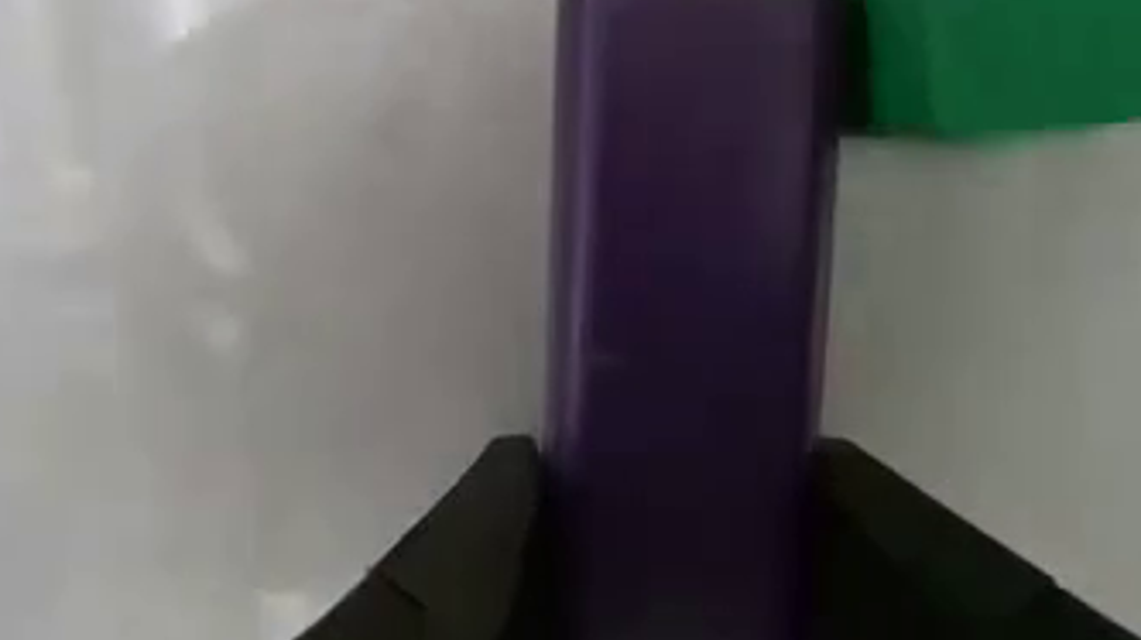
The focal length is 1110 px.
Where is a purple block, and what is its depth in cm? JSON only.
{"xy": [700, 77], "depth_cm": 8.5}
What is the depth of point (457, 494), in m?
0.09
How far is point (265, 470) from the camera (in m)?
0.11
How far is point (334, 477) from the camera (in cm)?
11.1
